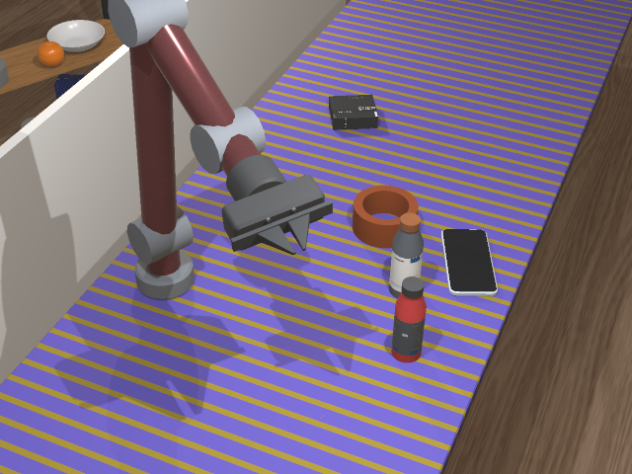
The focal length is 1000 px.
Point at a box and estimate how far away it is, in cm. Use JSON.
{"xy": [353, 112], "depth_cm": 187.8}
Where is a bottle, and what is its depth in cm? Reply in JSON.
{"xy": [409, 321], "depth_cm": 137.0}
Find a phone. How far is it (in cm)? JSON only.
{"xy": [468, 263], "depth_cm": 157.9}
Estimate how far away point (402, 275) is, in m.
1.49
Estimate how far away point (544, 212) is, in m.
1.69
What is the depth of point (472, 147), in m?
1.84
